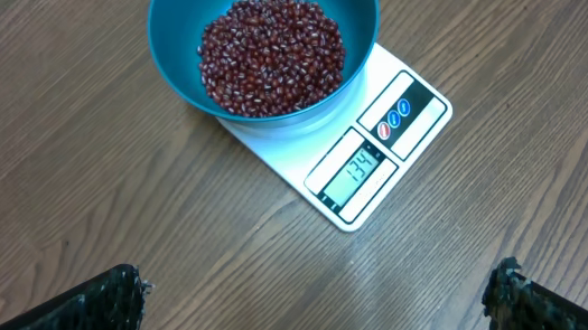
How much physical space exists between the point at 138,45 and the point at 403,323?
1.209 ft

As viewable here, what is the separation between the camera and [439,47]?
0.349 m

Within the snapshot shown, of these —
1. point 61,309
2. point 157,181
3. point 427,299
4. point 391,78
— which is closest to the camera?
point 61,309

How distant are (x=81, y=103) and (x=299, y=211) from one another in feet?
0.803

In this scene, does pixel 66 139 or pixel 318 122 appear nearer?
pixel 318 122

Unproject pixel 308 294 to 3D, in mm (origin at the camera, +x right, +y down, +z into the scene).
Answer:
(13, 110, 309)

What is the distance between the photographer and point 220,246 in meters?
0.326

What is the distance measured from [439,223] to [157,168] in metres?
0.262

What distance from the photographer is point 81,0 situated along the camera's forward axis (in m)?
0.404

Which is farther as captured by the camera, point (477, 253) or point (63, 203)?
point (63, 203)

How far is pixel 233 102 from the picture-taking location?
298 mm

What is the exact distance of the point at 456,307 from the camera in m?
0.295

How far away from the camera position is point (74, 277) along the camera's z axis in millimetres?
333

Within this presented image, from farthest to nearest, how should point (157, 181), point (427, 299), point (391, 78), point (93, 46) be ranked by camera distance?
point (93, 46) > point (157, 181) > point (391, 78) > point (427, 299)

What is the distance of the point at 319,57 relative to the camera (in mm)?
303

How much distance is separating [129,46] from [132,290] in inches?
13.83

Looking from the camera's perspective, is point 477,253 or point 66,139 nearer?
point 477,253

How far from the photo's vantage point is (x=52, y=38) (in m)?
0.396

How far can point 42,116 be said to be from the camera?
37.5 centimetres

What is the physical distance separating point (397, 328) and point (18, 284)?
331 millimetres

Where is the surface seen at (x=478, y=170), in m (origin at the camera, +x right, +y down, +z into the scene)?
(0.168, 0.005, 0.318)

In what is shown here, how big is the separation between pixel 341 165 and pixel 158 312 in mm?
200

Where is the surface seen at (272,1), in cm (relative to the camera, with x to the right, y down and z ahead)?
(-1.8, -14.5, 32.1)
